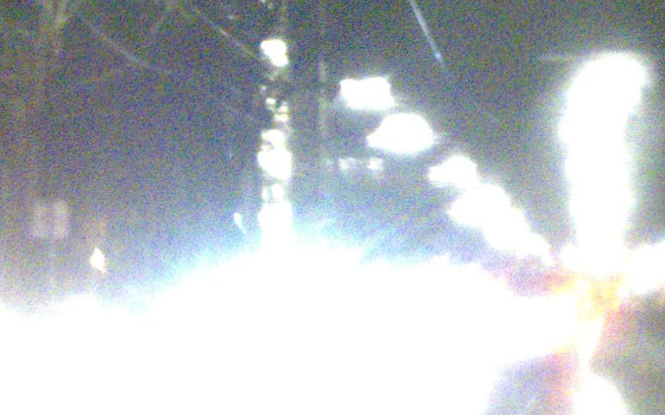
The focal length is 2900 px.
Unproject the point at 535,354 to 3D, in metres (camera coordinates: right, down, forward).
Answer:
(3.92, 2.83, 56.11)

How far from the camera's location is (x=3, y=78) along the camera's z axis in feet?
156

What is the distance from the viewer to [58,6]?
54.6 metres

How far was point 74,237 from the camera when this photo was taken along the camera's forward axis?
5811 centimetres

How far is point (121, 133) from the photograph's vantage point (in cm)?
7392

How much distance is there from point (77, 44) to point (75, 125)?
5.43ft

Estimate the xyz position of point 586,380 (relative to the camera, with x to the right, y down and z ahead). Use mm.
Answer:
(4917, 3335, 55957)

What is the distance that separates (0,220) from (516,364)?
10379 mm

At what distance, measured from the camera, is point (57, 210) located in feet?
183

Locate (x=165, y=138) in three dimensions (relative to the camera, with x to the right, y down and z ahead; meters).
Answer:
(-4.22, -1.74, 73.43)

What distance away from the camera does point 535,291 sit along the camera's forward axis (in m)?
56.1

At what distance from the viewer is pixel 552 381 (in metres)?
56.1

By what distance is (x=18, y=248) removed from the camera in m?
56.0

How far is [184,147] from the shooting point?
74130 millimetres
